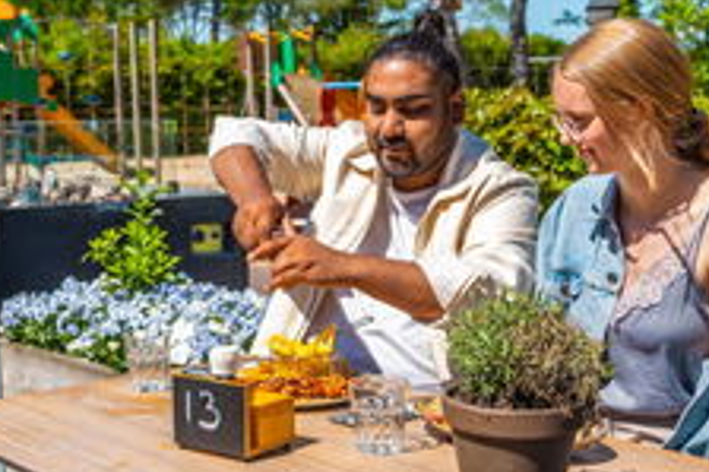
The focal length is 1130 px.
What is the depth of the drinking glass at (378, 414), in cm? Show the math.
Endpoints: (378, 375), (378, 454)
Physical span ≈ 13.4 cm
Span in the image = 454 − 375 = 79 px
Distance from the camera = focal length × physical span ÷ span in the image = 1130 × 13.4 ÷ 79 = 191.7 cm
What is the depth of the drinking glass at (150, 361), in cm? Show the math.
Endpoints: (147, 329), (147, 393)
Physical span ≈ 13.6 cm
Span in the image = 393 − 329 = 64 px
Distance from the camera = focal length × physical span ÷ span in the image = 1130 × 13.6 ÷ 64 = 240.1 cm
